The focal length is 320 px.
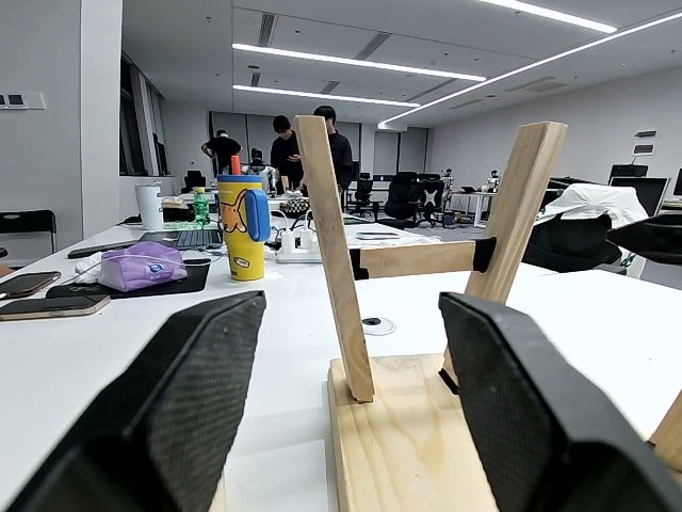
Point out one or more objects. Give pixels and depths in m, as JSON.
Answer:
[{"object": "standing legs", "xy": [331, 256], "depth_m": 0.229}]

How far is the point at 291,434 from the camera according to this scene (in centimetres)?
25.7

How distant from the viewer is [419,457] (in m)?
0.210

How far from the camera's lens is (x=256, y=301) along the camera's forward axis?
0.091m

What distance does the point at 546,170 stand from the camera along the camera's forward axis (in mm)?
240

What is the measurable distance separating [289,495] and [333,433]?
5.7 centimetres

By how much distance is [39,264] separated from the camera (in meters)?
0.766

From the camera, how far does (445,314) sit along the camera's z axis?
0.094 metres

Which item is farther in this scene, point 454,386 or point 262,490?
point 454,386

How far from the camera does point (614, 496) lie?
4.5cm

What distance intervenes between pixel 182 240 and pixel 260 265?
1.608 feet

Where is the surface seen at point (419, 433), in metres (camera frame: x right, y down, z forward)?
(0.050, 0.109, 0.229)

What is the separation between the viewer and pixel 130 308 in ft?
1.683

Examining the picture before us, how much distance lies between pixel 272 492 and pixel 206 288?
0.477 m

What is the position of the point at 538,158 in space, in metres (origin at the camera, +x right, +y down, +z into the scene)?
(0.140, -0.089, 0.237)

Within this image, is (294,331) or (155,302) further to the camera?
(155,302)

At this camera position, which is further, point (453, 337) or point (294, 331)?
point (294, 331)

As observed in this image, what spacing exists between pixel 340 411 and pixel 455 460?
0.086 metres
